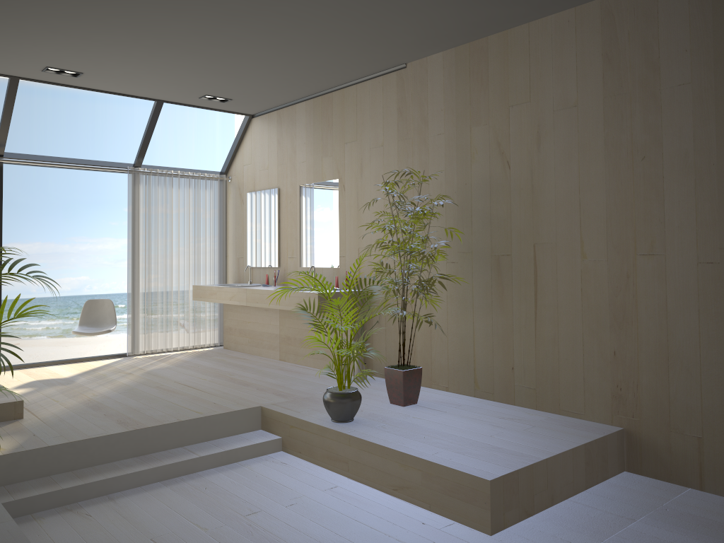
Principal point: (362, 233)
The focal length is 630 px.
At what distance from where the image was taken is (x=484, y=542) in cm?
295

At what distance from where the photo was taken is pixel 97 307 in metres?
6.46

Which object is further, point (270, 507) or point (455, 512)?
point (270, 507)

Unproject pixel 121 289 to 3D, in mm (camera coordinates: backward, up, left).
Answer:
(-16487, -1464, 6323)

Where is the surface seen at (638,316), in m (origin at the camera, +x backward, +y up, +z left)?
(-3.86, -0.51, -1.71)

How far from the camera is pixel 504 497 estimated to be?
309 cm

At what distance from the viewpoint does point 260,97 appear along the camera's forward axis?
6.51 meters

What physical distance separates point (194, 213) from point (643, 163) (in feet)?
16.9

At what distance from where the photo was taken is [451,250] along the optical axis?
500 centimetres

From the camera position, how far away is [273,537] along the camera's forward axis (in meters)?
3.02

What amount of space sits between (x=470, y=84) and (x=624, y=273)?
74.3 inches

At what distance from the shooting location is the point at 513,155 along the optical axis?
15.0 ft

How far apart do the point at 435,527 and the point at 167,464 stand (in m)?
1.71

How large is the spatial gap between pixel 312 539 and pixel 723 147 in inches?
119

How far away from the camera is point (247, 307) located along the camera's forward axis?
280 inches

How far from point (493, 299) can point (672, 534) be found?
6.54 feet

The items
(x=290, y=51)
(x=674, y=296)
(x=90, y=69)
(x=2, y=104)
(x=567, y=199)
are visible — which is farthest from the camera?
(x=2, y=104)

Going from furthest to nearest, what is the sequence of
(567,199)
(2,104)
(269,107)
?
(2,104) → (269,107) → (567,199)

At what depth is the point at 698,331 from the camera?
359 cm

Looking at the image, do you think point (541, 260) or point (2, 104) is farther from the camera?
point (2, 104)

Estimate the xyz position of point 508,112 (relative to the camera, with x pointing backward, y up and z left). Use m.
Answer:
(-4.61, 0.89, -1.08)

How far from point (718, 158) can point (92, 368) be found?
5.68 metres

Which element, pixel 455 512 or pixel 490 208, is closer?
pixel 455 512
